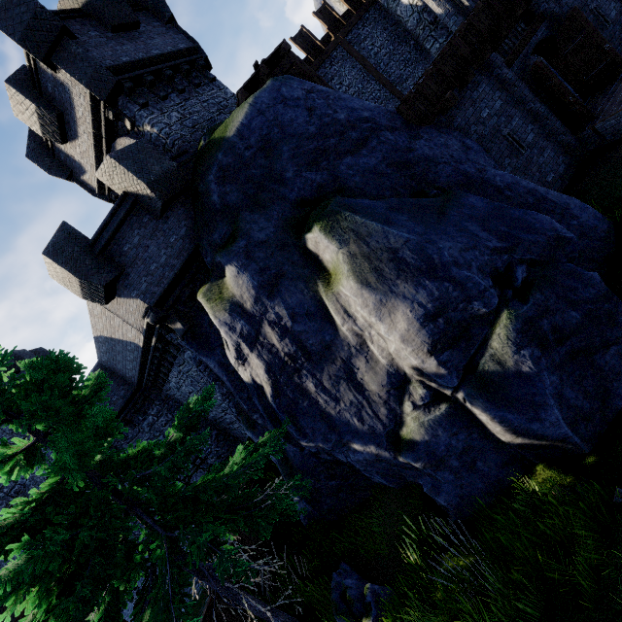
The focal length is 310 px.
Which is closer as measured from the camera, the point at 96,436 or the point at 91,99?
the point at 96,436

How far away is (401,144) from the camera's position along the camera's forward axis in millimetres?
8383

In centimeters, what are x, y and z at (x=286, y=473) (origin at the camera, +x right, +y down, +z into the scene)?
(-80, 524, 1002)

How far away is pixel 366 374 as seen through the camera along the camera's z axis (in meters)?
6.86

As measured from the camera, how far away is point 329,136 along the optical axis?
8.61 meters

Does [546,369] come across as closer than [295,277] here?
Yes

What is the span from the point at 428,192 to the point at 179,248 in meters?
7.35

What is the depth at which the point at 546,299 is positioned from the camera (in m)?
5.58

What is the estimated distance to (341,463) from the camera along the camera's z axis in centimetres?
872

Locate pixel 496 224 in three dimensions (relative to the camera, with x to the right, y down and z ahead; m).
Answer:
(3.90, -1.81, 6.54)

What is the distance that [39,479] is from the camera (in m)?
16.2

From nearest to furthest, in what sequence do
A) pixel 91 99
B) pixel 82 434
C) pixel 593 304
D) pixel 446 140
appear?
pixel 82 434, pixel 593 304, pixel 446 140, pixel 91 99

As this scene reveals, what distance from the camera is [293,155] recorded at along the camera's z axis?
865 centimetres

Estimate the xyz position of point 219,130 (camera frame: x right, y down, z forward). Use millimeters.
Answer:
(-2995, -5878, 10141)

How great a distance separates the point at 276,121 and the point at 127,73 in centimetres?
620

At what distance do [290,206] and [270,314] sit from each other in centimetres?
291

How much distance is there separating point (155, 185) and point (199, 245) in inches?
78.7

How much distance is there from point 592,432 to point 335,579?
567cm

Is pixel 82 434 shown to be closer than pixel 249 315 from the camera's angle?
Yes

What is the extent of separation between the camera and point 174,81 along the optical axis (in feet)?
39.4

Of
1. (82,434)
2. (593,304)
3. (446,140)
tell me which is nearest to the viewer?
(82,434)

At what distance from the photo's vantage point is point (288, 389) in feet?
25.1

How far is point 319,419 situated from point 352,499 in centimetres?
356
